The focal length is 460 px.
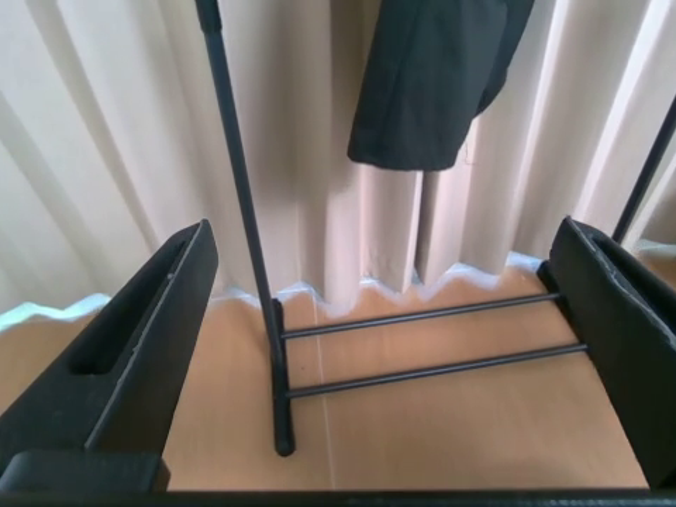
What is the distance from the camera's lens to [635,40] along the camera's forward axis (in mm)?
853

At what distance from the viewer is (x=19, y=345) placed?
1.208m

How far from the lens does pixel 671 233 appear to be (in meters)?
1.281

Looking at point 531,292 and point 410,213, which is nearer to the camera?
point 410,213

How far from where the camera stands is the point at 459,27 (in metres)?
0.475

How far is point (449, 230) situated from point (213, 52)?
739 millimetres

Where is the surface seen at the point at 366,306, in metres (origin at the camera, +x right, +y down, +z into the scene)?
(0.077, 0.142, 1.241)

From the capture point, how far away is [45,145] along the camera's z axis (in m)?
0.911

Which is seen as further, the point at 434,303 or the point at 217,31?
the point at 434,303

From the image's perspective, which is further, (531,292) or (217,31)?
(531,292)

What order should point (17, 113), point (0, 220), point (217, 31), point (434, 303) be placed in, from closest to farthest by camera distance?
1. point (217, 31)
2. point (17, 113)
3. point (0, 220)
4. point (434, 303)

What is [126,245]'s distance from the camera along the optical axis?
3.633 ft

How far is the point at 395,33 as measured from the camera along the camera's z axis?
1.397ft

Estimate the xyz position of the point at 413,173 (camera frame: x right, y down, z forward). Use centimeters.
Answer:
(16.0, -17.0, 98.2)

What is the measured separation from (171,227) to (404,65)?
76.4cm

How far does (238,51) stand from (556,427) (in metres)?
0.982

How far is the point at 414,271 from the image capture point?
1222 mm

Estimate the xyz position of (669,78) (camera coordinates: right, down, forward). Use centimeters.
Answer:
(72.0, -38.1, 96.9)

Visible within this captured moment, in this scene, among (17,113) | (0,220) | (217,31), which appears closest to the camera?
(217,31)

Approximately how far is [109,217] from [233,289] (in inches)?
14.16

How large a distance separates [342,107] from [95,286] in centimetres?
80.1

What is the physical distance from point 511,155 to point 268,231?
58.4cm

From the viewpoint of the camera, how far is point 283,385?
103.6cm
